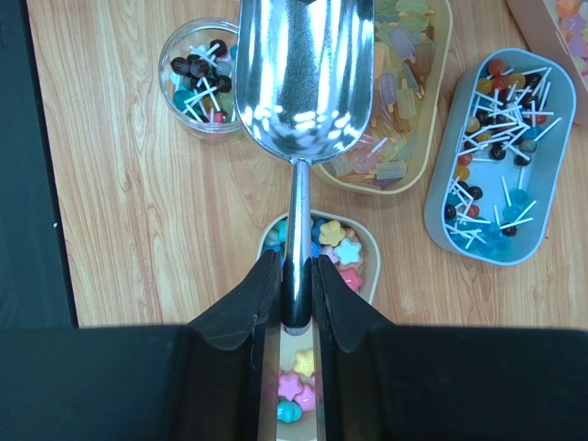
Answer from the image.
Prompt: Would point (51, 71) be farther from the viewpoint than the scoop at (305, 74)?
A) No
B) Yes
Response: B) Yes

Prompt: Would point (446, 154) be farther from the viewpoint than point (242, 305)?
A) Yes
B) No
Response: A) Yes

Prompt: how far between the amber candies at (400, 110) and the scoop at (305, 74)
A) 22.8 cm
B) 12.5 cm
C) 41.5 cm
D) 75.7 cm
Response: A) 22.8 cm

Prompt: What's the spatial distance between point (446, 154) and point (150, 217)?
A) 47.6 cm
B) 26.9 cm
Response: B) 26.9 cm

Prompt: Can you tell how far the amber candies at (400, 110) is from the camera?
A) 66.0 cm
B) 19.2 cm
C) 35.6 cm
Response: C) 35.6 cm

